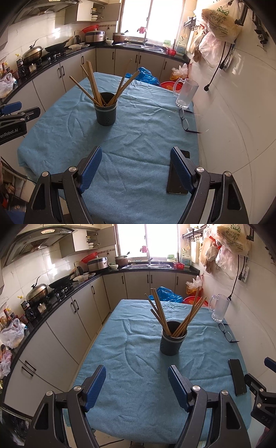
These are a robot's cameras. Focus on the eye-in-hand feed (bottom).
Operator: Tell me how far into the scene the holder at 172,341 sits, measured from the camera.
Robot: Around 30.8 centimeters
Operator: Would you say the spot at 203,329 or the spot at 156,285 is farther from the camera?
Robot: The spot at 156,285
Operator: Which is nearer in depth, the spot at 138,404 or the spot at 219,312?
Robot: The spot at 138,404
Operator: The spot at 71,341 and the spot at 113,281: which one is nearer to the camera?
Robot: The spot at 71,341
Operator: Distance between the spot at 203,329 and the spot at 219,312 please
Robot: Around 17.6 centimeters
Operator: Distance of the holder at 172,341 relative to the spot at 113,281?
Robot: Around 150.4 centimeters
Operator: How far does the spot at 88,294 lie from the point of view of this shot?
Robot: Around 114.7 centimeters
